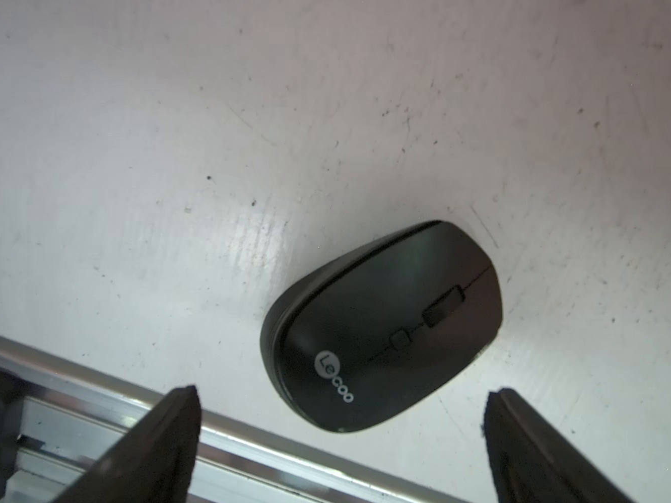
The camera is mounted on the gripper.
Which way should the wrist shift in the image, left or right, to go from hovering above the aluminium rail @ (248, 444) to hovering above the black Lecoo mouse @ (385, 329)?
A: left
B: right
B
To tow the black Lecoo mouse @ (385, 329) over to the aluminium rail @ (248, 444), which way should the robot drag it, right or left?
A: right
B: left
B
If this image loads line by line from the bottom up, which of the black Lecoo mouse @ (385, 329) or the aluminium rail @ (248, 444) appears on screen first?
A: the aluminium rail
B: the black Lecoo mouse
A
